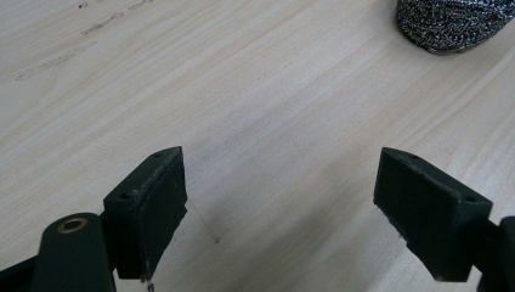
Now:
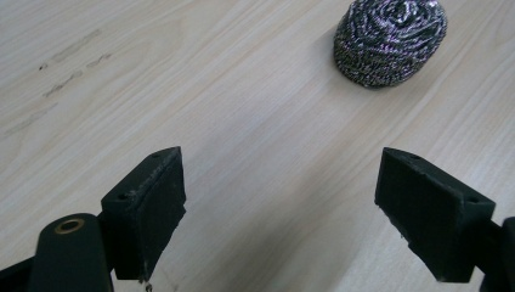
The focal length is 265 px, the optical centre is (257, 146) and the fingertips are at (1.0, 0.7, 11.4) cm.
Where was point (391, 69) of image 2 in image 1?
[469, 27]
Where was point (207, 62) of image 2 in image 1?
[256, 14]
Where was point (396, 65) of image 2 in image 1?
[477, 21]
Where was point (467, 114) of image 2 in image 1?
out of view
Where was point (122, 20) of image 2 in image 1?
out of view
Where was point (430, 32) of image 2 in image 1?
out of view
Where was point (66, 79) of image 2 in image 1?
[106, 19]
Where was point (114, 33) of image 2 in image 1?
out of view
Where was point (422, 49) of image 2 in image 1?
[510, 3]
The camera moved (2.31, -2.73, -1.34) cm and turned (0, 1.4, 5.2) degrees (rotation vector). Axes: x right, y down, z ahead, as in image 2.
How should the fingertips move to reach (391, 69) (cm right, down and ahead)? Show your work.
In image 1: (469, 27)
Lens distortion: small
Without the rotation = (469, 27) rotated by (0, -1.4, -5.2) degrees = (447, 11)
Shift in y = 11 - 69 = -58 px
Pixels from centre = 11 - 146 = -135 px
Depth = (focal length * move down - pixels from centre * move ahead) / shift = (265 * (-2.73) - (-135) * (-1.34)) / (-58) = (-723.45 - 180.9) / (-58) = -904.35 / (-58) = 15.6 cm
Right of the camera = (x - centre x) * depth / focal length = (391 - 257) * 15.6 / 265 = 7.9 cm
Down from the camera = (y - centre y) * depth / focal length = (69 - 146) * 15.6 / 265 = -4.5 cm
From the fingertips = (right, down, depth) - fingertips = (7.9, -4.5, 15.6) - (1.0, 0.7, 11.4) = (6.9, -5.2, 4.2) cm
If I closed now, would that point be between the fingertips? no
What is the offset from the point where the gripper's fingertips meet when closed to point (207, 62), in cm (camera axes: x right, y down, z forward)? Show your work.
In image 1: (256, 14)
Lens distortion: small
Without the rotation = (256, 14) rotated by (0, -1.4, -5.2) degrees = (238, 15)
Shift in y = 15 - 62 = -47 px
Pixels from centre = 15 - 146 = -131 px
Depth = (focal length * move down - pixels from centre * move ahead) / shift = (265 * (-2.73) - (-131) * (-1.34)) / (-47) = (-723.45 - 175.54) / (-47) = -898.99 / (-47) = 19.1 cm
Right of the camera = (x - centre x) * depth / focal length = (207 - 257) * 19.1 / 265 = -3.6 cm
Down from the camera = (y - centre y) * depth / focal length = (62 - 146) * 19.1 / 265 = -6.1 cm
From the fingertips = (right, down, depth) - fingertips = (-3.6, -6.1, 19.1) - (1.0, 0.7, 11.4) = (-4.6, -6.8, 7.7) cm
If I closed now, would that point be between the fingertips? no
